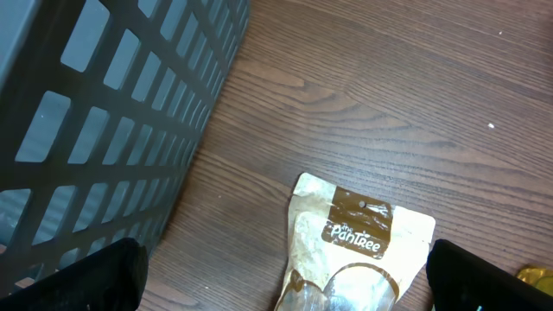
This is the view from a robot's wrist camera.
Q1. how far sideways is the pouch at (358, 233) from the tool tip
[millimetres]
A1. Something like 87 millimetres to the right.

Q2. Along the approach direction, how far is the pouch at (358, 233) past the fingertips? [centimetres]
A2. Close to 16.2 centimetres.

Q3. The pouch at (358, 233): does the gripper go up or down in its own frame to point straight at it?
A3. Go down.

